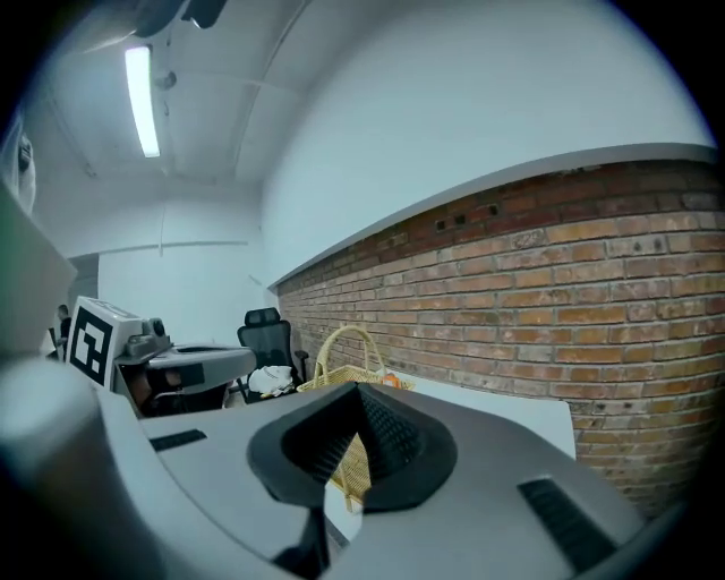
> Find the distance between the point at (203, 334) and the camera. Round it. Write numbers in words.
One hundred seventy-two centimetres.
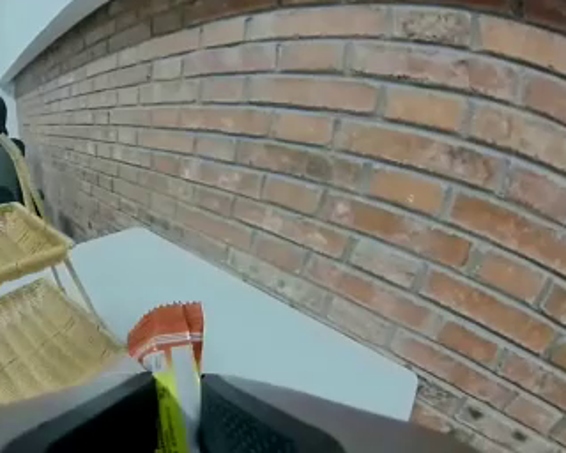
> Find the distance between the point at (306, 145) and the camera. Round it. Write numbers in words.
Forty-seven centimetres.
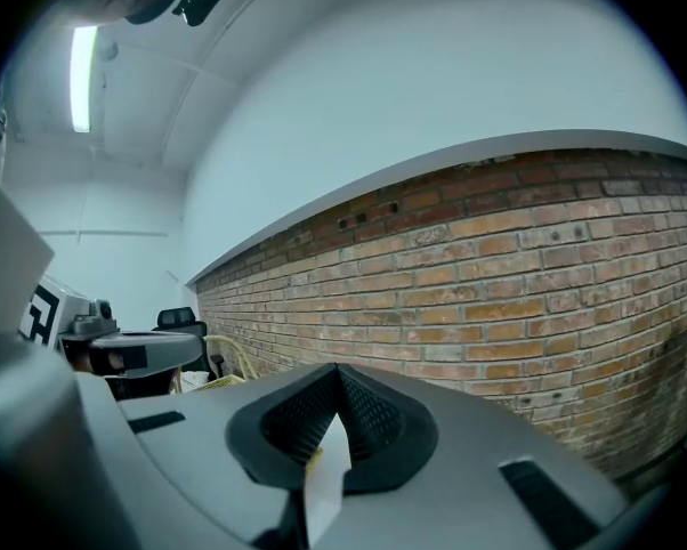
> Find the distance between the point at (371, 355) and the camera. Round it. Write numbers in words.
Fifty-seven centimetres.
